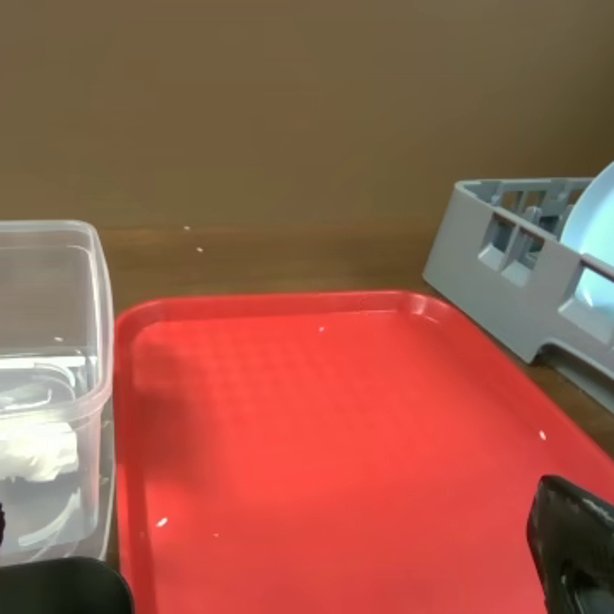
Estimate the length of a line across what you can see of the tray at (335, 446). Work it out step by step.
True span ≈ 31.1 cm
Opposite edges: (118, 451), (602, 451)
Span in the image = 602 - 118 = 484 px
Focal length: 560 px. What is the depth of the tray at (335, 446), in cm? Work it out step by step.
Depth = focal length · true span / span in the image = 560 · 31.1 / 484 = 36.0 cm
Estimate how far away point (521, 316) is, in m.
0.46
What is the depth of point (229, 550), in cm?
28.0
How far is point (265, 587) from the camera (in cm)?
26.6
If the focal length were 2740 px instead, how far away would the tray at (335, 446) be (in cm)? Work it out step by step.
Depth = focal length · true span / span in the image = 2740 · 31.1 / 484 = 176.1 cm
